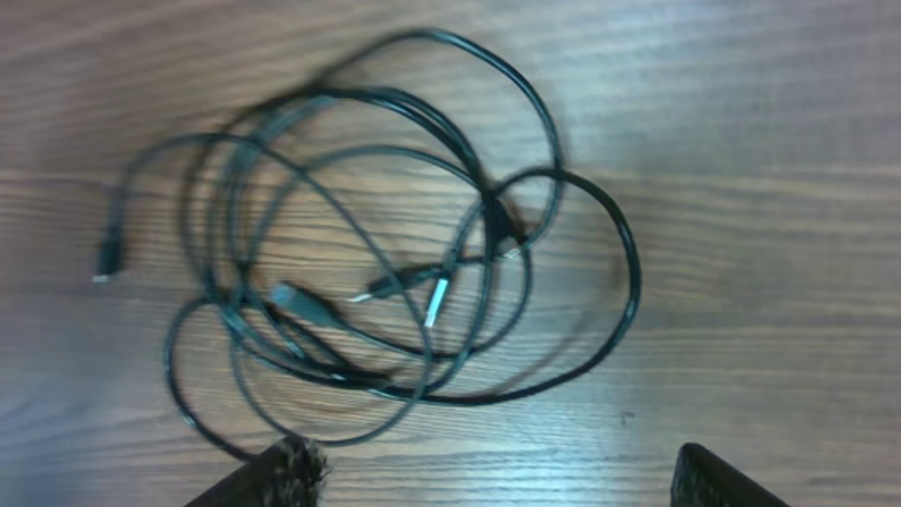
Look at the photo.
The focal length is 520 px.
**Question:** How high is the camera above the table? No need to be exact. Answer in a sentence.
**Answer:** The camera is 27 cm above the table.

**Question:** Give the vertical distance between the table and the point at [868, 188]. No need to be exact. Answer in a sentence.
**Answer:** Relative to the table, the height of the point at [868, 188] is 0 cm.

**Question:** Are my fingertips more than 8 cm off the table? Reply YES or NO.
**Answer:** YES

